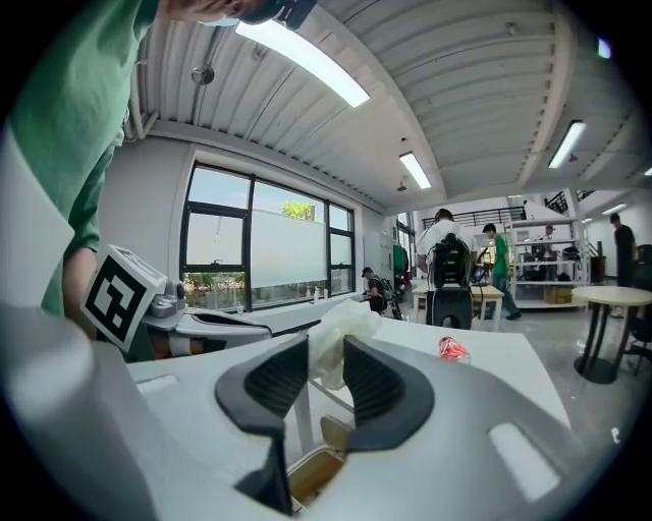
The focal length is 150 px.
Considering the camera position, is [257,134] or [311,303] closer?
[257,134]

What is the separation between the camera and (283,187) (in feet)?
8.670

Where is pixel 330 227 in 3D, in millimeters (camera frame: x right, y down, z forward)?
(116, -771, 3421)

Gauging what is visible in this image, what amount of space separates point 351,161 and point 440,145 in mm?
1498

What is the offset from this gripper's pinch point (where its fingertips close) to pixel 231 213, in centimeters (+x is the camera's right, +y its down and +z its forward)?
(-140.2, -77.9, 193.3)

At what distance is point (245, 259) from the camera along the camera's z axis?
2177 millimetres

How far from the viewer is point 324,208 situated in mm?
3358

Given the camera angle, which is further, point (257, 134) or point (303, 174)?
point (303, 174)

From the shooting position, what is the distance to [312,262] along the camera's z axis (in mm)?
3106

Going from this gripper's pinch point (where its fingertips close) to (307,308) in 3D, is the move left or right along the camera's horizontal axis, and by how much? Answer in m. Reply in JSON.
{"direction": "left", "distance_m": 0.317}

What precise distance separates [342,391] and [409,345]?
1.112 ft

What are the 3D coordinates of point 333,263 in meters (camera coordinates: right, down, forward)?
(0.188, 0.040, 3.505)

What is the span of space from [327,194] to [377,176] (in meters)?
1.124

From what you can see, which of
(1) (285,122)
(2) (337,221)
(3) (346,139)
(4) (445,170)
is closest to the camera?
(1) (285,122)

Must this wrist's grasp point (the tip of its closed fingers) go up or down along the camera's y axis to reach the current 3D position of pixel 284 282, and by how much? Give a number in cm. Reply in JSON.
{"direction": "down", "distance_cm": 32.6}

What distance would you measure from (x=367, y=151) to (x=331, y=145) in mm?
590

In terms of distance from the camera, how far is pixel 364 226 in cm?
386.8

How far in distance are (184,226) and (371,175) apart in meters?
3.344

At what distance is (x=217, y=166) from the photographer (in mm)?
1827

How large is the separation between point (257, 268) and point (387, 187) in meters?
3.321

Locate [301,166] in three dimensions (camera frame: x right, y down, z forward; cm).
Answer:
(-43.1, -167.9, 243.1)

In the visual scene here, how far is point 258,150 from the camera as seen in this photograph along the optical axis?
6.214 feet

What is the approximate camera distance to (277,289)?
2.596 meters

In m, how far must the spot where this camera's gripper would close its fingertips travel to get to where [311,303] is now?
2.848

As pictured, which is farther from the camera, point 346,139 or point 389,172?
point 389,172

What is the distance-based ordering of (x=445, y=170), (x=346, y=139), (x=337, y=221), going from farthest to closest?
(x=337, y=221) → (x=445, y=170) → (x=346, y=139)

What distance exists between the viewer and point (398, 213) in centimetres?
414.5
